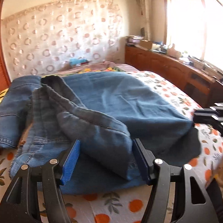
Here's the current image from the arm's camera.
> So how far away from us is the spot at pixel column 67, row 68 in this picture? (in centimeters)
about 179.0 centimeters
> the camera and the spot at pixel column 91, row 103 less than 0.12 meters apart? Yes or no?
no
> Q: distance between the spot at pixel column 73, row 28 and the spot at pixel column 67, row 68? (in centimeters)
about 80.2 centimeters
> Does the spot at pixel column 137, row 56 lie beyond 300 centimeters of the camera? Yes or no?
no
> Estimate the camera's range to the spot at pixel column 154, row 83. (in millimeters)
about 371 millimeters
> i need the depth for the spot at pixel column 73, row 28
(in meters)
about 1.367 meters
